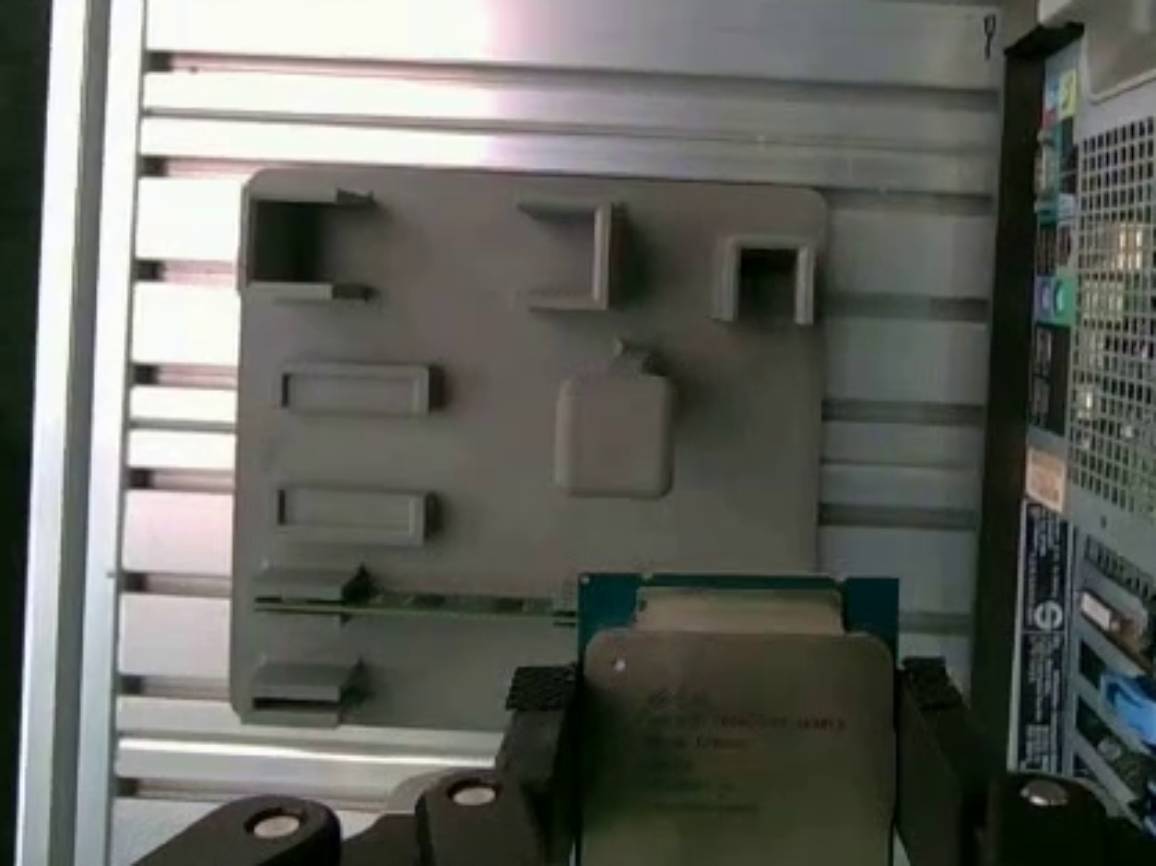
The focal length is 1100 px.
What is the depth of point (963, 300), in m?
0.42
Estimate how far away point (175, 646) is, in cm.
41.9
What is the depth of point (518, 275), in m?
0.41
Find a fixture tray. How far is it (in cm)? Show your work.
Position in the image: (454, 574)
Edge pixels: (237, 443), (820, 462)
Apparent size = sqrt((820 - 237)**2 + (462 - 443)**2) = 583 px
Physical size ~ 21.9 cm
Depth = focal length * physical size / apparent size = 1100 * 21.9 / 583 = 41.3 cm
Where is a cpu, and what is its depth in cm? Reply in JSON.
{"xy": [734, 767], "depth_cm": 14.9}
